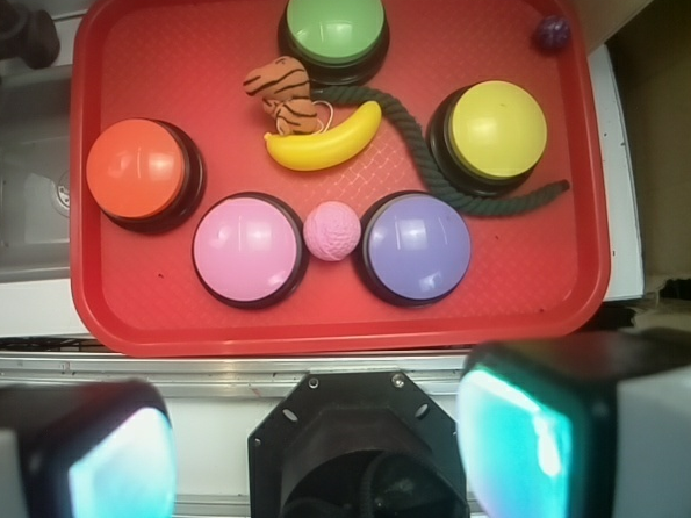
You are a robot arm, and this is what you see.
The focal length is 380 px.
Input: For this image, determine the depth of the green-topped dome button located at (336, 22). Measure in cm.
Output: 27.0 centimeters
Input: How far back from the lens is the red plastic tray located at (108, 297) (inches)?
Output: 10.8 inches
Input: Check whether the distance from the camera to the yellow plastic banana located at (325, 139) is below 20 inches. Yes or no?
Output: Yes
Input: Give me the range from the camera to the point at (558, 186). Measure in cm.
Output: 30.3 centimeters
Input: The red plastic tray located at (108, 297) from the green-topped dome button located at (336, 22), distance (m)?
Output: 0.263 meters
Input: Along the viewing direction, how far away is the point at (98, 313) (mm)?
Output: 265 millimeters
